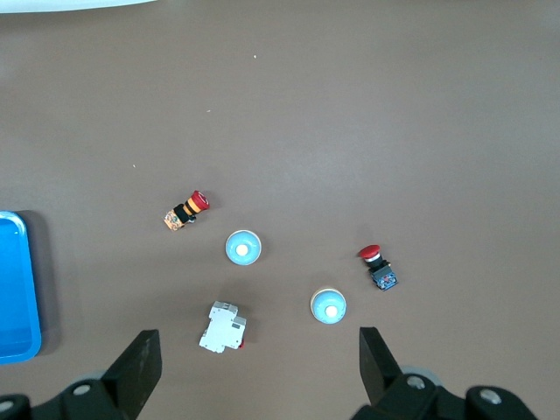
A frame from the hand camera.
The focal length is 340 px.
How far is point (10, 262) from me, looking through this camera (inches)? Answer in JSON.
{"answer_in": 23.8}

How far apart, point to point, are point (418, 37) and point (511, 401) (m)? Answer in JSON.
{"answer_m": 0.666}

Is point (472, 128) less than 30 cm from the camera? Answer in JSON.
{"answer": false}

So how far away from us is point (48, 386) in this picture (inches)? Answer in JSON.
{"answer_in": 24.3}

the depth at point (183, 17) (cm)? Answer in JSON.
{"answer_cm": 60.0}

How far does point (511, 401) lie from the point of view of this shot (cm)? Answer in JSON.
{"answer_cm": 9.3}

